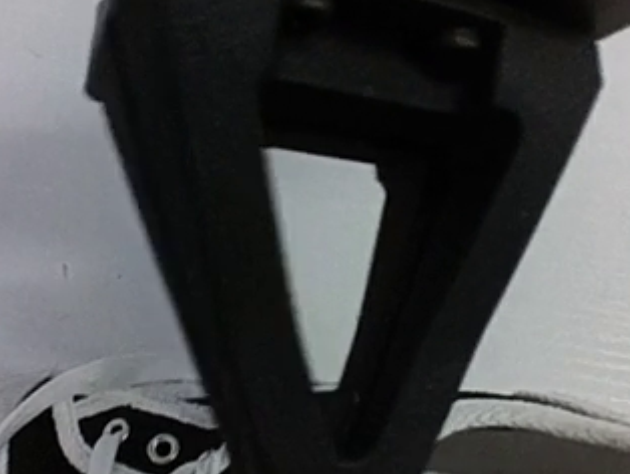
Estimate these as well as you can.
distance from camera to the point at (442,412) (cm):
9
3D distance between the point at (169,157) and the point at (442,412) (cm):
5
the point at (29,394) observed depth (cm):
19
depth of the point at (51,61) (cm):
33
Euclidean the point at (482,191)–the point at (51,61) (cm):
31
